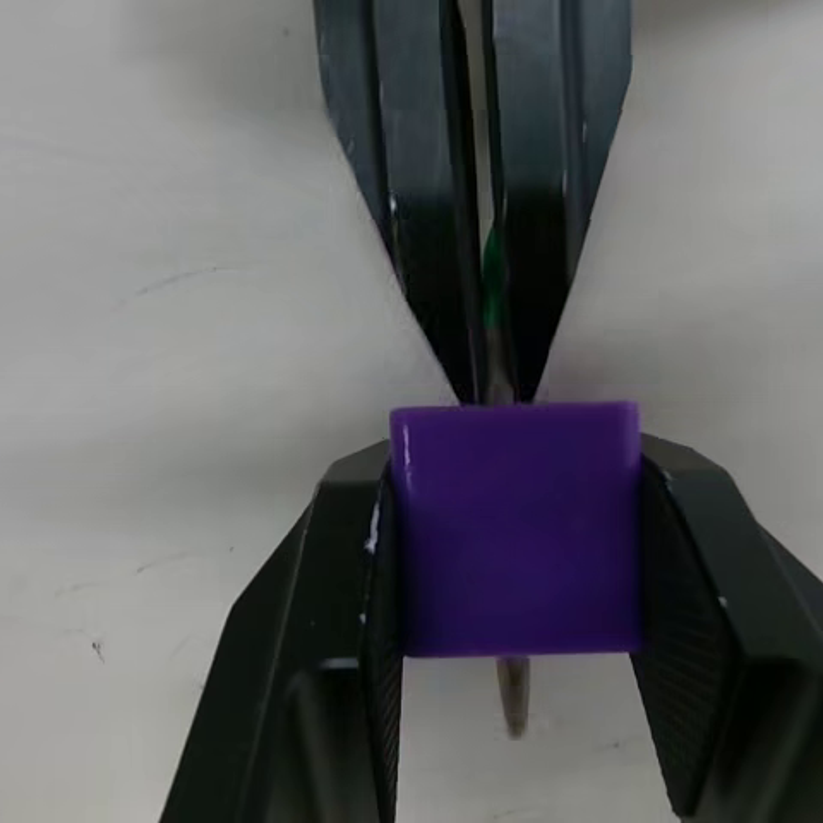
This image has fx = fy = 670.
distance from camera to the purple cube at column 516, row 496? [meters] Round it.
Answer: 0.08m
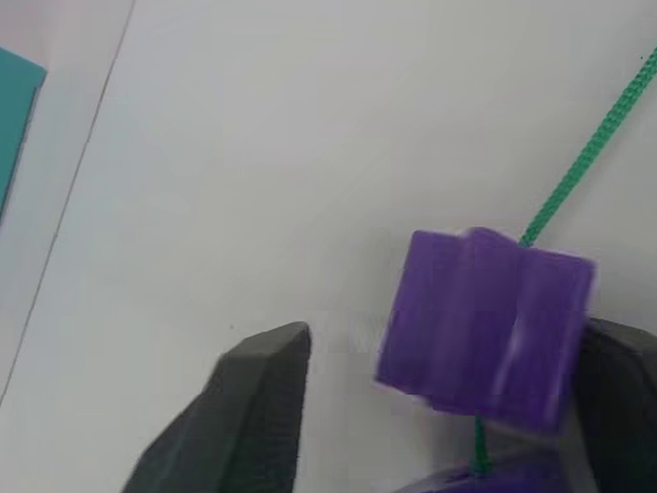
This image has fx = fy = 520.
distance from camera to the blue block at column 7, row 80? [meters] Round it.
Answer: 0.16m
